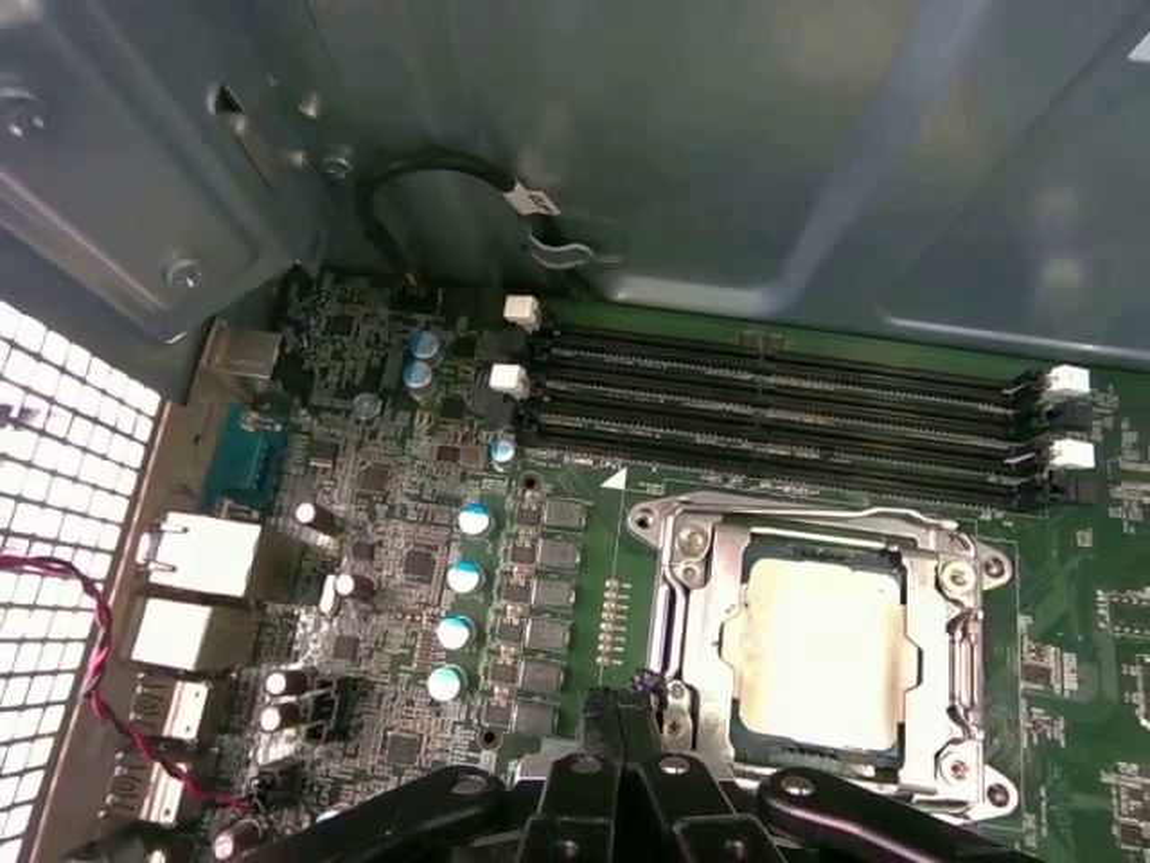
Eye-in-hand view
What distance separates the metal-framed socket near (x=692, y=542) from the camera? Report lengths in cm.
18.9 cm.
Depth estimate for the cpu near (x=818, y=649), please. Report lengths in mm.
178 mm.
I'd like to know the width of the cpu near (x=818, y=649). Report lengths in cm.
4.7 cm.
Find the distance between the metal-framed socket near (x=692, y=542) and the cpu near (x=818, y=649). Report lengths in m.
0.041 m.
